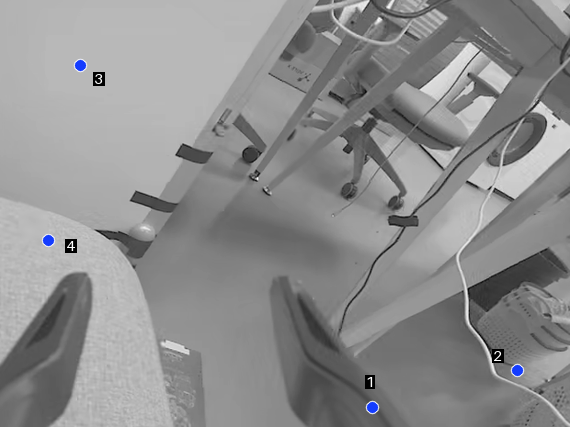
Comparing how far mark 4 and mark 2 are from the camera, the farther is mark 2.
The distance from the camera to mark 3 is 45 cm.
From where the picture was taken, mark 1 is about 8 cm away.
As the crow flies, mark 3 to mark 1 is 48 cm.
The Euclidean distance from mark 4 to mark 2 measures 198 cm.
